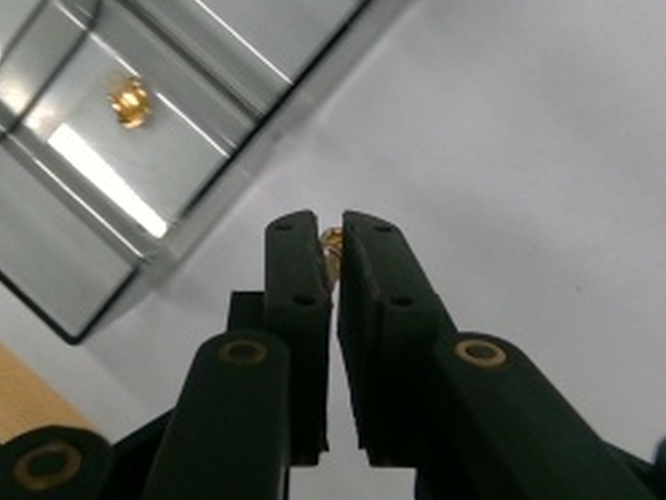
Could you estimate how far the white bench sheet seen at 651,121 is from the camera? Round it. Answer: The depth is 15 cm.
how far away is the point at 587,415 from the camera in this shot
Round it. Answer: 16 cm.
At what distance from the camera does the point at 76,199 appear? Round it. Answer: It's about 16 cm away.
